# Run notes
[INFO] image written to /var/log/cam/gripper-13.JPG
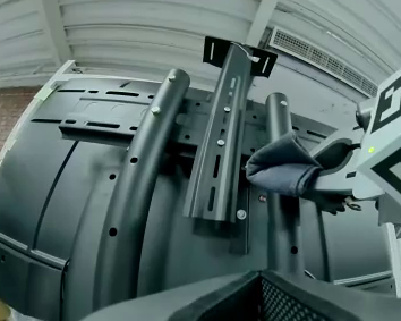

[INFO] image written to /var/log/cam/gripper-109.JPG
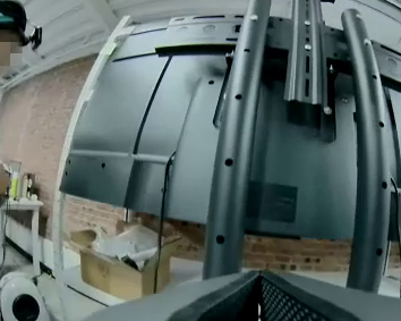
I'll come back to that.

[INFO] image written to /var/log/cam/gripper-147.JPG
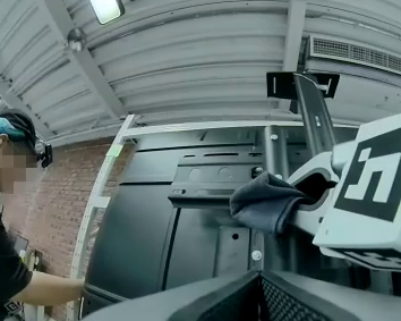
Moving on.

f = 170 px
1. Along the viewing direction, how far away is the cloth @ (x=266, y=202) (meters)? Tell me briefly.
Its depth is about 0.171 metres.
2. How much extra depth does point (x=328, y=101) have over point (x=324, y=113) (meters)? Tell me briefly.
Just about 0.867 metres.
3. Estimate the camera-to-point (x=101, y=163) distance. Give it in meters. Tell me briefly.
It's 1.981 metres away.
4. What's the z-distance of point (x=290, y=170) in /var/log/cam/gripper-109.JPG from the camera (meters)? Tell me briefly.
That's 0.260 metres.
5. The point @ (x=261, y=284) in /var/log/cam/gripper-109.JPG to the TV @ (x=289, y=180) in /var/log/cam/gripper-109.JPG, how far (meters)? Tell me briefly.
That's roughly 0.208 metres.
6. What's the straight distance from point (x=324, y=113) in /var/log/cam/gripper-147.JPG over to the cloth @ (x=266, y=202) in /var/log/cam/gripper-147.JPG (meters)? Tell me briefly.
0.336 metres
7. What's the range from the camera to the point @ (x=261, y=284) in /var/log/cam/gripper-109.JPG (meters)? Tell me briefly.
It's roughly 0.087 metres from the lens.
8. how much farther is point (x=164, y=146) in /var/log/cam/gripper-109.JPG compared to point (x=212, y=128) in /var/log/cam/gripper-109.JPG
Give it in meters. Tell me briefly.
Roughly 0.058 metres.
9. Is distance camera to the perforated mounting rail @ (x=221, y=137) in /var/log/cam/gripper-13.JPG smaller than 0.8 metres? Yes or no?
Yes.
